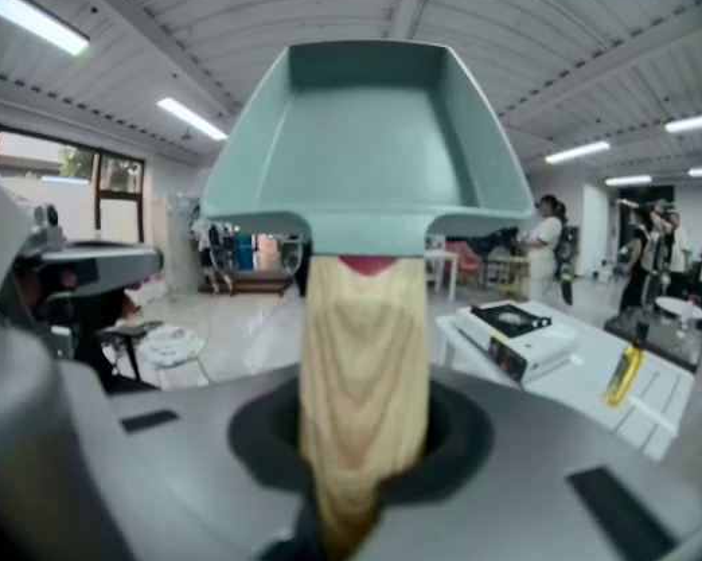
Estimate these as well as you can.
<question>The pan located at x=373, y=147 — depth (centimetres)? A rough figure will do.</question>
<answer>12</answer>
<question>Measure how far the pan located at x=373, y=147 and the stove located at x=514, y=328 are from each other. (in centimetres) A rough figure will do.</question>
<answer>65</answer>
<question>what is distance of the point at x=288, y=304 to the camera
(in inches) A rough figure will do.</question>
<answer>124</answer>
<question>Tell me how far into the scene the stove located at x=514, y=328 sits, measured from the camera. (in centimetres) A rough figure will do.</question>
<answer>50</answer>
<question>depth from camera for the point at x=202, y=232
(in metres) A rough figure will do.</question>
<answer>3.46</answer>
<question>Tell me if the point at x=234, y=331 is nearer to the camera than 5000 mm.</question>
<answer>yes</answer>
